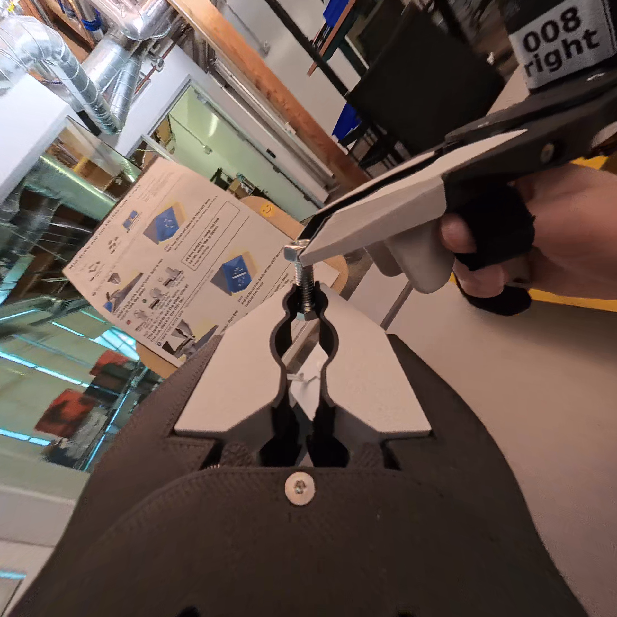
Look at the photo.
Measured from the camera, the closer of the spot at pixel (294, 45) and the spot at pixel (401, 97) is the spot at pixel (401, 97).
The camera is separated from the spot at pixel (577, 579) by 19.0 centimetres.
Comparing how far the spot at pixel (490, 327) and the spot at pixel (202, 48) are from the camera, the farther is the spot at pixel (202, 48).
